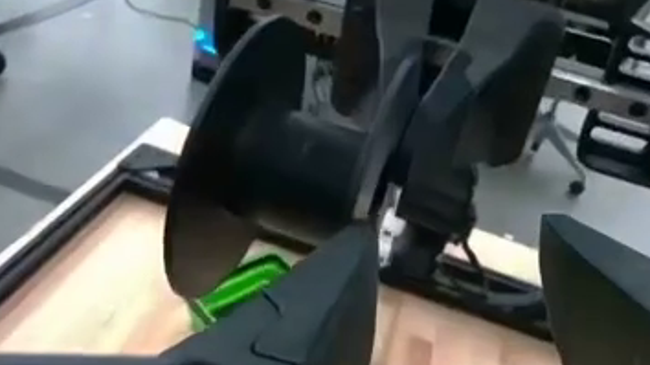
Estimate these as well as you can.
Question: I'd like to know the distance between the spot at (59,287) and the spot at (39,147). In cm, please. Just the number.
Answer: 162.1

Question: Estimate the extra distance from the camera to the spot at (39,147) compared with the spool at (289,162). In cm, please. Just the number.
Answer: 194.4

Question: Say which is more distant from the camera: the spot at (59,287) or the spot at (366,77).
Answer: spot at (59,287)

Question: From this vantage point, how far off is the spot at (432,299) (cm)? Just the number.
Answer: 72.1

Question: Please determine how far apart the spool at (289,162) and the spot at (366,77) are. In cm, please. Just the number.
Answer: 7.2

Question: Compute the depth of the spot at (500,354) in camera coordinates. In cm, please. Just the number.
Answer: 67.2

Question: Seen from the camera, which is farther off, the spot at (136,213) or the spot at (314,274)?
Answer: spot at (136,213)

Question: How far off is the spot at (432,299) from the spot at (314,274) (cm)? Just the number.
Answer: 66.5

